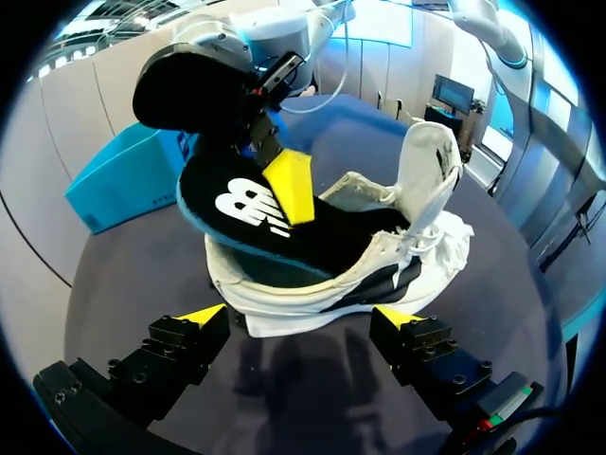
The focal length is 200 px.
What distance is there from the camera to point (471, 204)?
290mm

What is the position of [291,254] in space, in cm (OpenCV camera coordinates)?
(-0.5, 1.1, 10.1)

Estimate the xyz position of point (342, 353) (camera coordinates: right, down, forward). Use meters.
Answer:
(0.040, 0.117, 0.166)

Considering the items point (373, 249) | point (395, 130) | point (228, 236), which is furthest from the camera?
point (395, 130)

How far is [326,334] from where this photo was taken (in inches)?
7.10

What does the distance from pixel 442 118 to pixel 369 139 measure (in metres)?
2.163

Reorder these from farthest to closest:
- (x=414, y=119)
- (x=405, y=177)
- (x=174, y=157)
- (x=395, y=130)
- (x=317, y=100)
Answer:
(x=414, y=119), (x=317, y=100), (x=395, y=130), (x=174, y=157), (x=405, y=177)

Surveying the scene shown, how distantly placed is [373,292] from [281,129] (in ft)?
0.423

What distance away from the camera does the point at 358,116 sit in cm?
57.7

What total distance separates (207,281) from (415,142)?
255 mm

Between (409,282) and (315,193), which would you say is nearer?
(409,282)

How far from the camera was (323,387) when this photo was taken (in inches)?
5.71

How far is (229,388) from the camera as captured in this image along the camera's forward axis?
0.469 feet

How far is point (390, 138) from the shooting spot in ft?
1.492

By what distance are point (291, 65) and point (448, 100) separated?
2.686 meters

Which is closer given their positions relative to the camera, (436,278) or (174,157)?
(436,278)

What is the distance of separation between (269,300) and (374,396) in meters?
0.143

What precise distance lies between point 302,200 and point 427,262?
0.133 meters

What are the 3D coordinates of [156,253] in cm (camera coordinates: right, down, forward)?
(-22.4, 3.3, 25.1)

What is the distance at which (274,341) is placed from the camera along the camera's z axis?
0.177 m

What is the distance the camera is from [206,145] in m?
0.137

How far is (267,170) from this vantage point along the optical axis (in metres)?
0.108

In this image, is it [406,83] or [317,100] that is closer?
[317,100]
